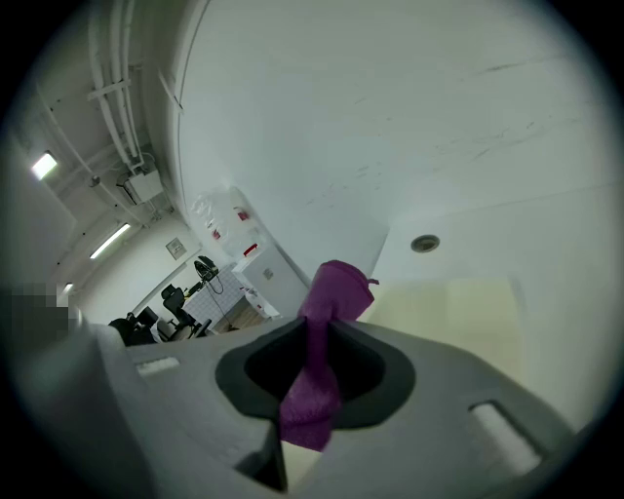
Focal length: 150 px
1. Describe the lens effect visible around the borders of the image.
The image has a wide fisheye look with dark, rounded corners.
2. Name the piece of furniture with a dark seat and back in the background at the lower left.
A black office chair
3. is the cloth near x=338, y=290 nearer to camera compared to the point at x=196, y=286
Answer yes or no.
Yes
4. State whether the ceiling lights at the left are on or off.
The ceiling lights are on.
